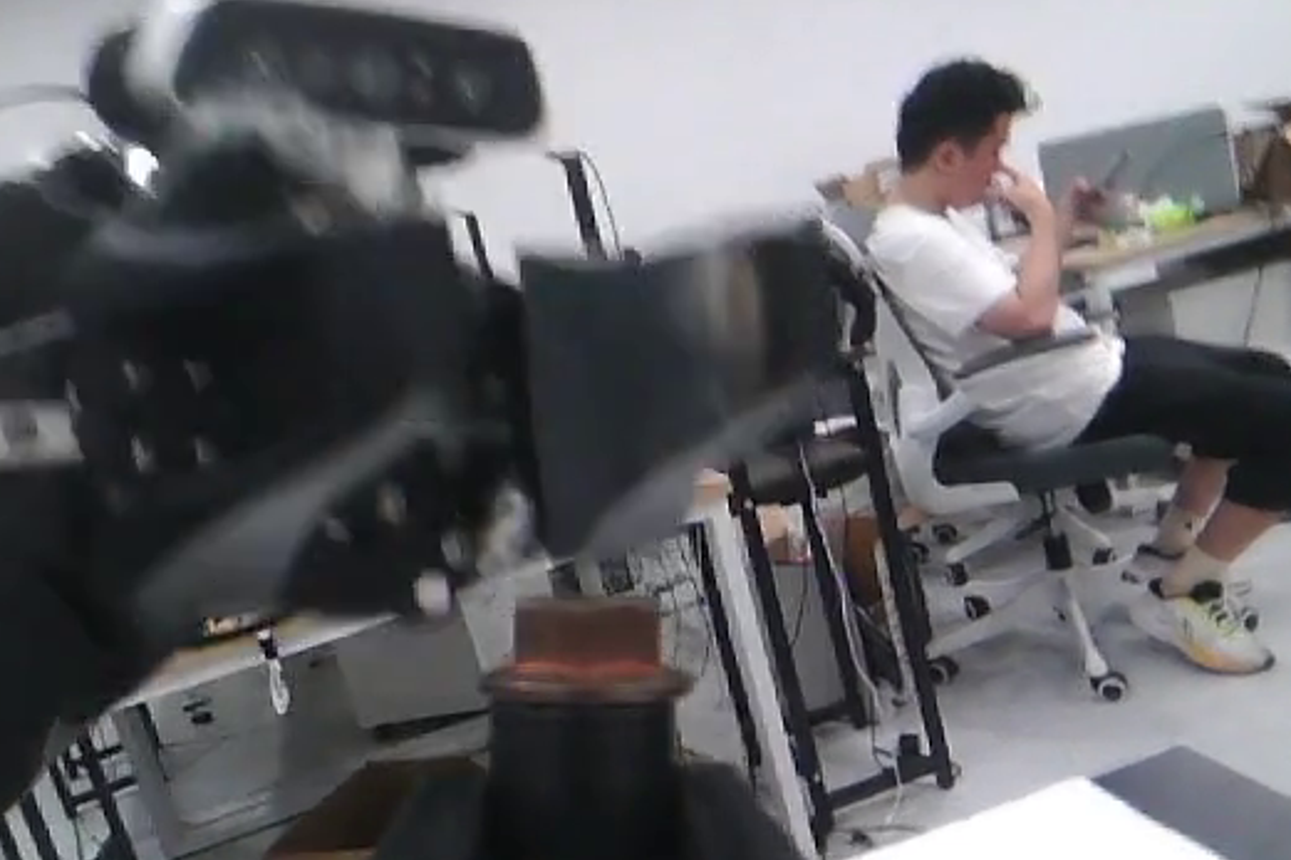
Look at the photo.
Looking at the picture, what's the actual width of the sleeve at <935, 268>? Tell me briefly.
Side to side, the width of the sleeve at <935, 268> is about 0.153 metres.
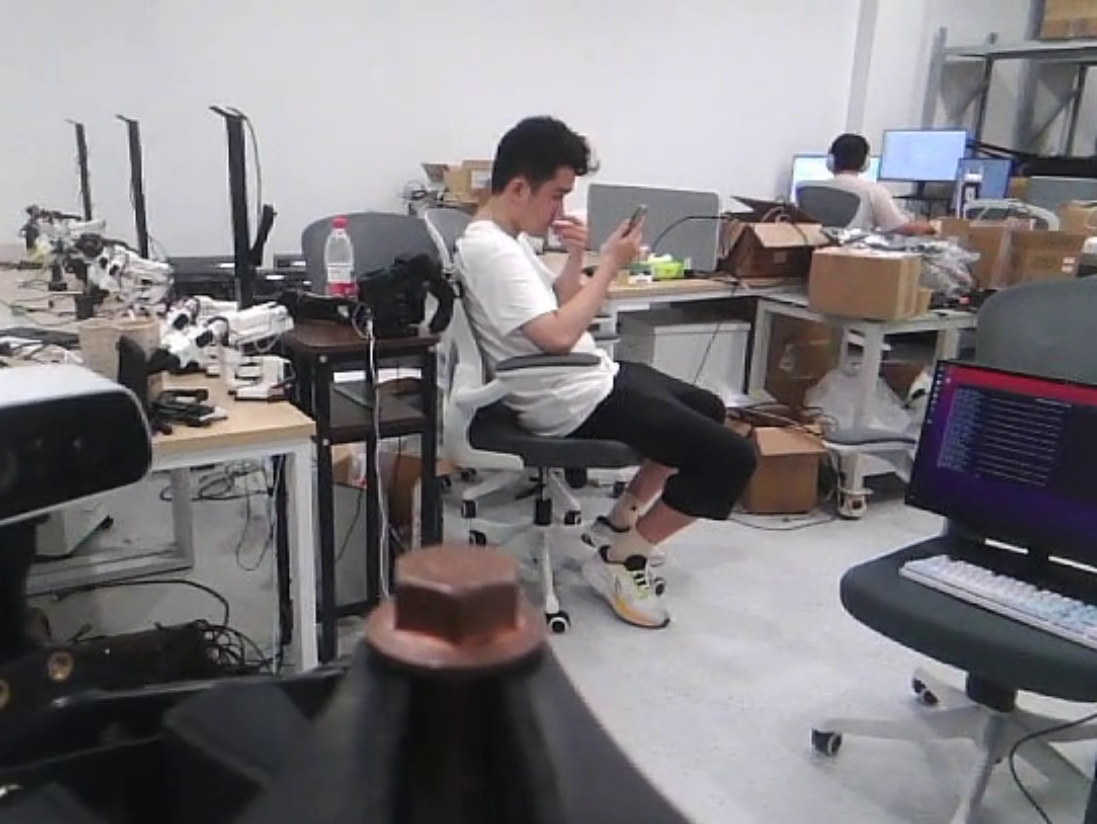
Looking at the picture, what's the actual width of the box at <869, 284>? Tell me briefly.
Side to side, the width of the box at <869, 284> is about 0.195 metres.
